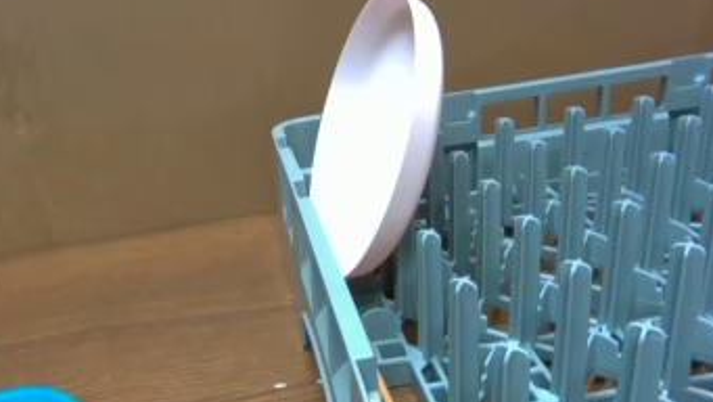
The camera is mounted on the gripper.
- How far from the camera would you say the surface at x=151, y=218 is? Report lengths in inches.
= 24.0
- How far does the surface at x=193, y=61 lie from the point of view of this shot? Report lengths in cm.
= 56.4
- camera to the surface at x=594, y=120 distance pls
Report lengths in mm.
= 578
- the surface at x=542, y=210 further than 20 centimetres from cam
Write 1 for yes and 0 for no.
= 1
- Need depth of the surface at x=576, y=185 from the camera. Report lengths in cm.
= 43.4
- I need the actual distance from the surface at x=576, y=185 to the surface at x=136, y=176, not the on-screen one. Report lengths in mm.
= 363
